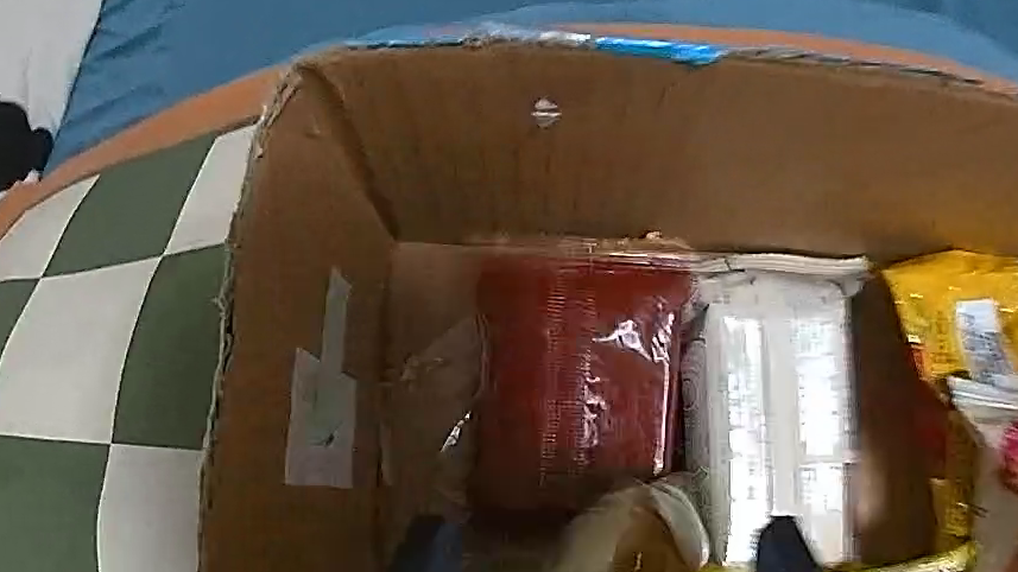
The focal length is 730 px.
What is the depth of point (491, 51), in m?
0.124
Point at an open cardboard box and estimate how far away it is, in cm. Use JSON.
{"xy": [537, 154], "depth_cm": 16.1}
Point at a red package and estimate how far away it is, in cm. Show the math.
Pixel: (585, 380)
Opposite edges: (578, 508), (584, 247)
Size in pixels = √((584 - 578)² + (508 - 247)²) = 261 px
Actual size ≈ 7.2 cm
Depth = focal length · actual size / size in pixels = 730 · 7.2 / 261 = 20.1 cm
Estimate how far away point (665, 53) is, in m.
0.125
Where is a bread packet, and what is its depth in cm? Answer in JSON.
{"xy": [632, 558], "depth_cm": 17.4}
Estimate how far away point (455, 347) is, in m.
0.212
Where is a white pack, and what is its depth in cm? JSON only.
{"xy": [786, 392], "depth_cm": 19.0}
